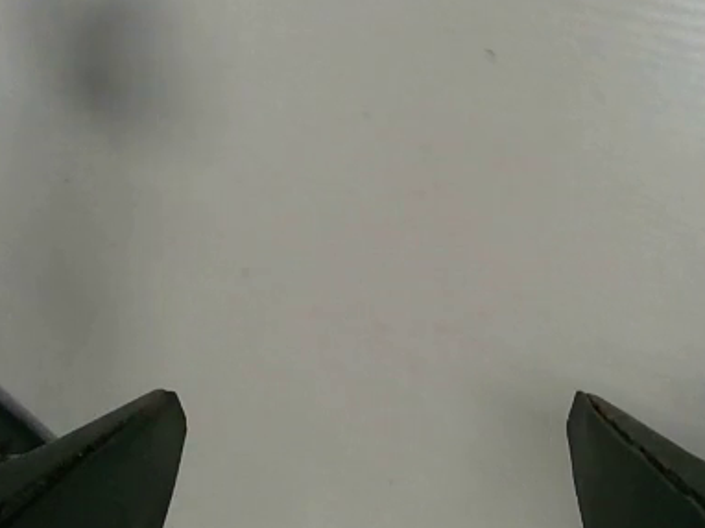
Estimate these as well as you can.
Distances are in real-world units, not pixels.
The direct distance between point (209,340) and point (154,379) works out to 7.0 centimetres.
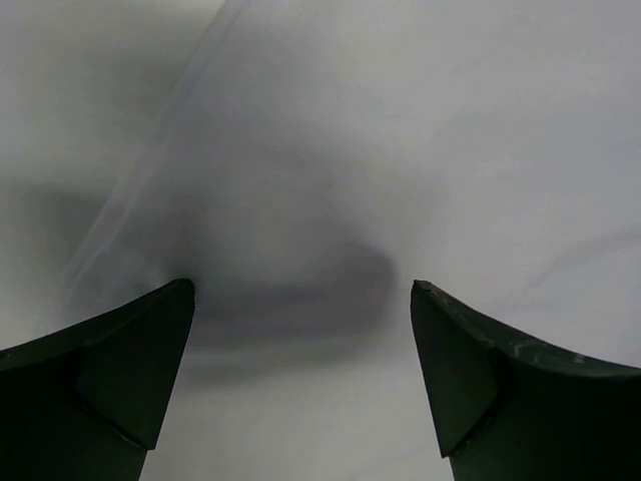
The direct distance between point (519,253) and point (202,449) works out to 17.9 centimetres.
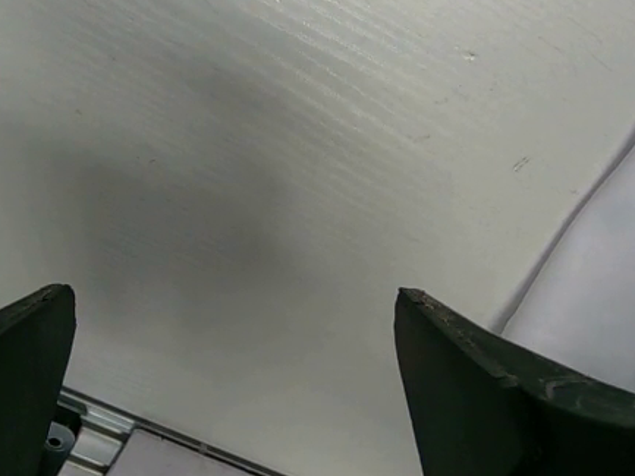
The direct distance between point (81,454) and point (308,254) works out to 17.6 centimetres.
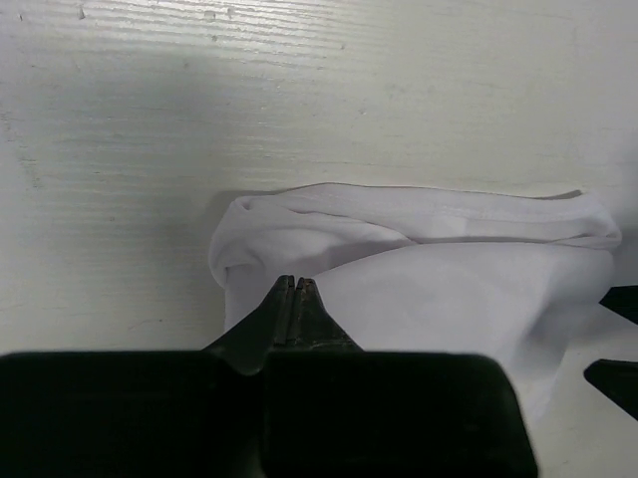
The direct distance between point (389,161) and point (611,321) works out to 23.5 centimetres.
